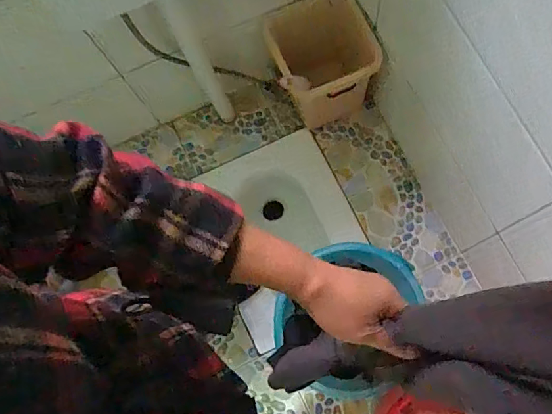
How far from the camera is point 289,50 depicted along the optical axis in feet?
4.232

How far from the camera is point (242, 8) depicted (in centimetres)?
117.2

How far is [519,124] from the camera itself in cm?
122.0

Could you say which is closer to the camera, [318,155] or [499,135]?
[499,135]

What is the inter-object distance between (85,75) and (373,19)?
2.419ft

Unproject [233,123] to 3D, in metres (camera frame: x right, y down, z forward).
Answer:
(-0.125, -0.263, 1.457)

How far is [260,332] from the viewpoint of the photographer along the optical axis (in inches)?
49.09

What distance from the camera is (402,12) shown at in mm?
1186

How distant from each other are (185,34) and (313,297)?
1.002 metres

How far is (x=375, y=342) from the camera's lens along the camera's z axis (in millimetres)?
384

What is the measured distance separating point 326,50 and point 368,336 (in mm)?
1065

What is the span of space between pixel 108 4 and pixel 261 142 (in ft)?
1.995

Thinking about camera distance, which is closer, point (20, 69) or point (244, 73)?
point (20, 69)

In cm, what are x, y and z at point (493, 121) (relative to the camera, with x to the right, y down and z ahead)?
(63.5, -24.9, 123.8)

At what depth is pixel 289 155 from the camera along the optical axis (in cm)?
144.1

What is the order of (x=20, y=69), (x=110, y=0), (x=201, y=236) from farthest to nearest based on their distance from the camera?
(x=20, y=69) → (x=110, y=0) → (x=201, y=236)

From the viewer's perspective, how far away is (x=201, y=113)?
4.751ft

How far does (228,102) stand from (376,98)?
0.457 m

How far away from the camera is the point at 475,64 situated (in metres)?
1.183

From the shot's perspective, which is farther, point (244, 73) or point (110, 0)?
point (244, 73)

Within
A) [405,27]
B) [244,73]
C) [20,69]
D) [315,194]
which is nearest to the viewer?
[20,69]

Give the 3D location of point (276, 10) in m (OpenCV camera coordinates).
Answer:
(0.009, -0.513, 1.212)

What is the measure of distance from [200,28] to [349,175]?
587 mm
